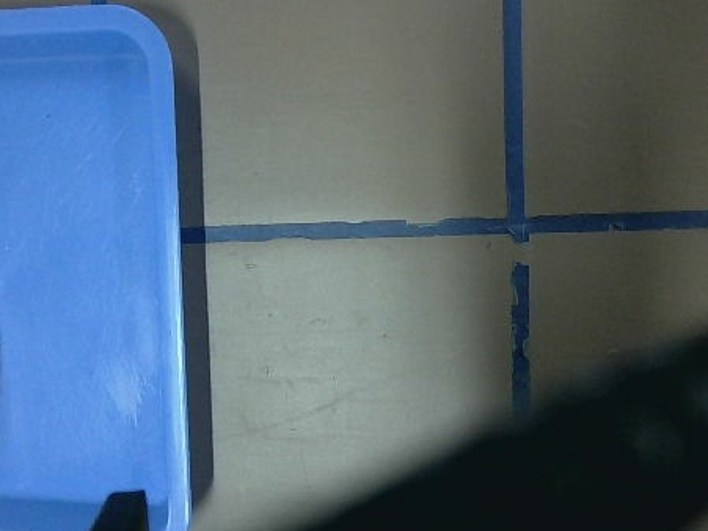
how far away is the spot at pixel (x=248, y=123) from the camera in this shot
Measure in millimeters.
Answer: Around 424 mm.
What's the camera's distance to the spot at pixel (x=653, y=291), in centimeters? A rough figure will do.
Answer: I'd say 42 cm.
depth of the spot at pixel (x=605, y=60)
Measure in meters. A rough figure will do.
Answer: It's about 0.40 m away.
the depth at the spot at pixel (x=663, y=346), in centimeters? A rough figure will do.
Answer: 42 cm from the camera.
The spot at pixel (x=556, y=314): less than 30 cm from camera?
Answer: No
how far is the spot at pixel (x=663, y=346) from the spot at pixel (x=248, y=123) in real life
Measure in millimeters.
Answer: Around 269 mm, point to point.
